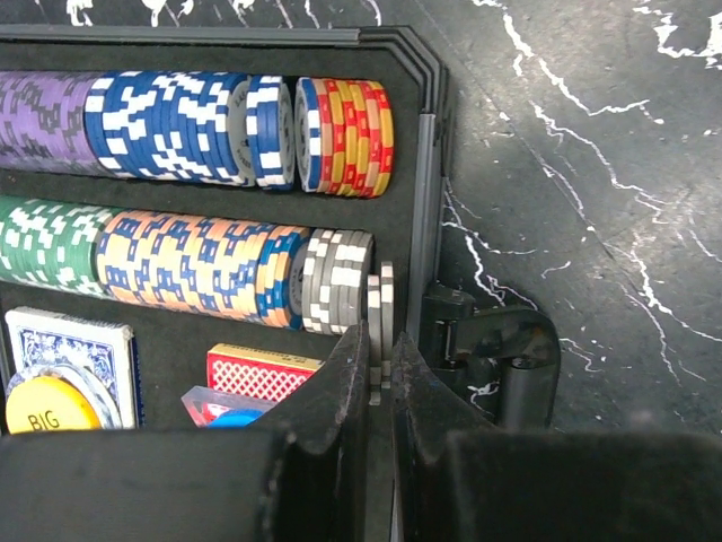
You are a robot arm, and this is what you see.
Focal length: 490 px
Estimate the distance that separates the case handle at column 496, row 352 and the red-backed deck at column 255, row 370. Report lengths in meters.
Close to 0.096 meters.
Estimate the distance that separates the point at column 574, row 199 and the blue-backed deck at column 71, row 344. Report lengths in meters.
Close to 0.229 meters.
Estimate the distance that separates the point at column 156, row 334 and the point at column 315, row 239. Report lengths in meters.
Close to 0.091 meters.
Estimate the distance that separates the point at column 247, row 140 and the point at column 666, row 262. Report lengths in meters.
Close to 0.172 meters.
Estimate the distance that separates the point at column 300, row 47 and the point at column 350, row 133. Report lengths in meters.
Close to 0.038 meters.
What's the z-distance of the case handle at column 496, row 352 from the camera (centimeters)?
19.1 centimeters.
